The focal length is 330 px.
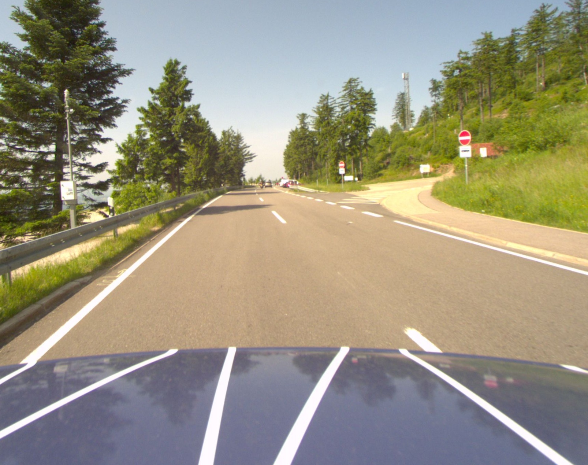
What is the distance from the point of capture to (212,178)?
58656mm

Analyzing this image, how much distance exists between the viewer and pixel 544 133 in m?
20.6

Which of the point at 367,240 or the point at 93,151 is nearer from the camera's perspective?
the point at 367,240

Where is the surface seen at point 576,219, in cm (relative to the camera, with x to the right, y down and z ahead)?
(666, -42, 957)

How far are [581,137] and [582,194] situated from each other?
11099 mm

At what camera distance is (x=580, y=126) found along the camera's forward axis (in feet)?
71.9

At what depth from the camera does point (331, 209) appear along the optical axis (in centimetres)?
1662

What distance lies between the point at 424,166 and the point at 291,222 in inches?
2218

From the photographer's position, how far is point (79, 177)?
1232 cm

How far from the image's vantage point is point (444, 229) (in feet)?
34.3

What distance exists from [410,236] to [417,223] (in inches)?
91.0

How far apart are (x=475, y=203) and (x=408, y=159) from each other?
5620 centimetres

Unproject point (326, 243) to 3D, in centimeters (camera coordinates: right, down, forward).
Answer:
(68, 24, 863)

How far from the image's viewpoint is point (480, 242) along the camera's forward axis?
8.70m

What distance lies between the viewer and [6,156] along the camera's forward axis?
1025 cm

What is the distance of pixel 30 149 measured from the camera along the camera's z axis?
10.6 metres

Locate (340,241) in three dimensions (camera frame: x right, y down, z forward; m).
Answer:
(1.08, 0.18, 9.04)

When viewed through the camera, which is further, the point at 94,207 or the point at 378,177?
the point at 378,177

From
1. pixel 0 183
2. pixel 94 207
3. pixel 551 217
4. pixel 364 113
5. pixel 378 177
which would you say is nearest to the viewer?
pixel 551 217

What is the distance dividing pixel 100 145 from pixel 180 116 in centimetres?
1796

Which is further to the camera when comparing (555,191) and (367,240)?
(555,191)

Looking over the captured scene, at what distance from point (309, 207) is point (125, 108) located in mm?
10474

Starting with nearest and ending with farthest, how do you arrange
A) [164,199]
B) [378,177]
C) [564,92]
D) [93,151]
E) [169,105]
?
[93,151]
[164,199]
[169,105]
[378,177]
[564,92]
